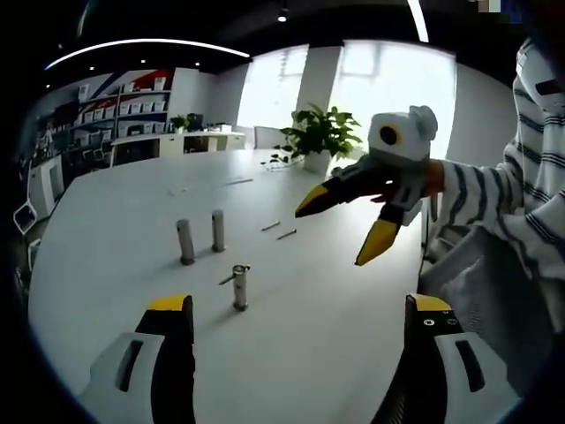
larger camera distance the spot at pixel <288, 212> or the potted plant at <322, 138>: the potted plant at <322, 138>
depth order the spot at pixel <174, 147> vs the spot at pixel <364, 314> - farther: the spot at pixel <174, 147>
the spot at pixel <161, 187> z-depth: 17.7 in
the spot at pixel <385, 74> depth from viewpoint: 70.0 in
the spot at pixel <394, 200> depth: 6.9 in
